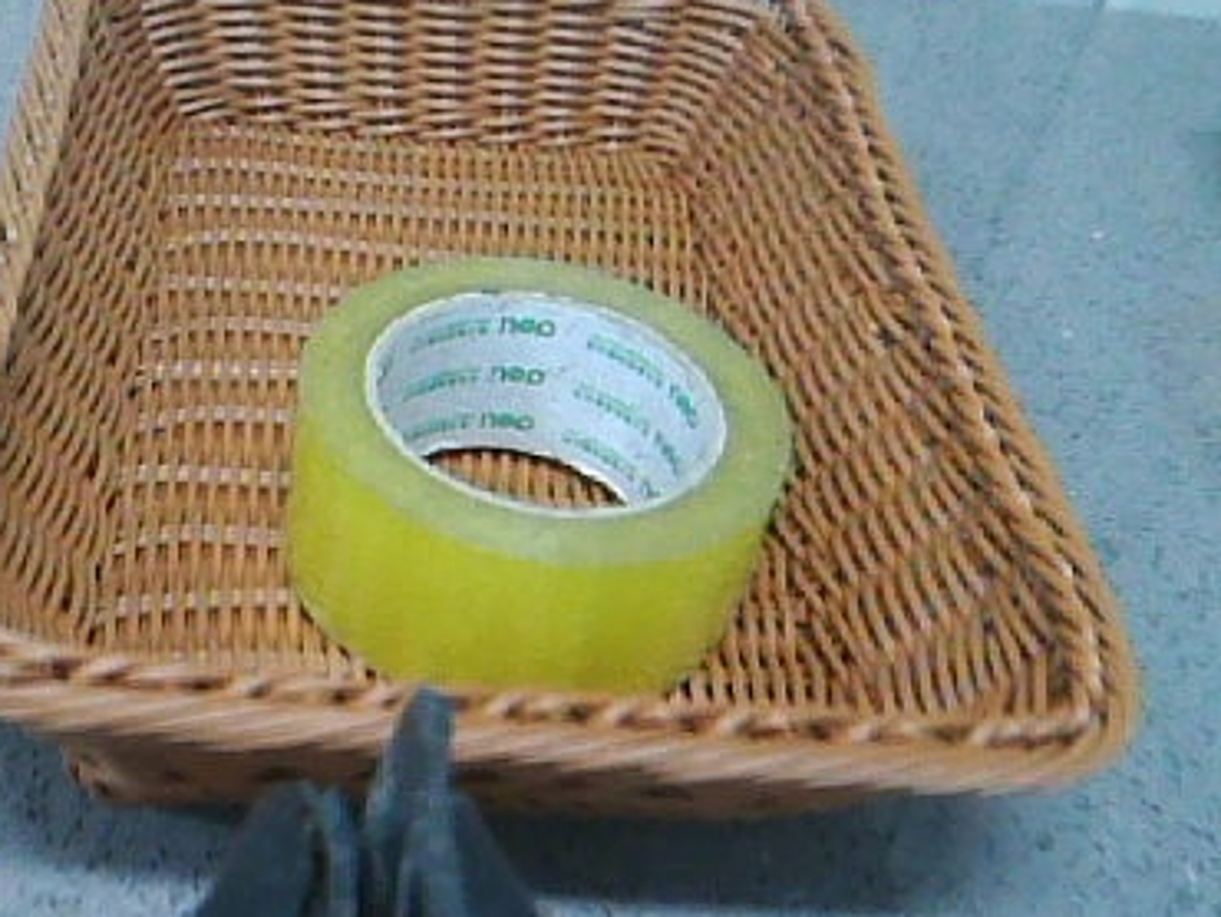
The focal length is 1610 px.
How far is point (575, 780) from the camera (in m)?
0.311
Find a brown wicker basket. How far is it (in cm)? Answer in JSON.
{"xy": [278, 110], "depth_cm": 54.0}
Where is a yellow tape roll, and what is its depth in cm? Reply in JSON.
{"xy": [453, 582], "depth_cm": 32.8}
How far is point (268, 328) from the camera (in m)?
0.455
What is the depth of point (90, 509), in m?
0.383
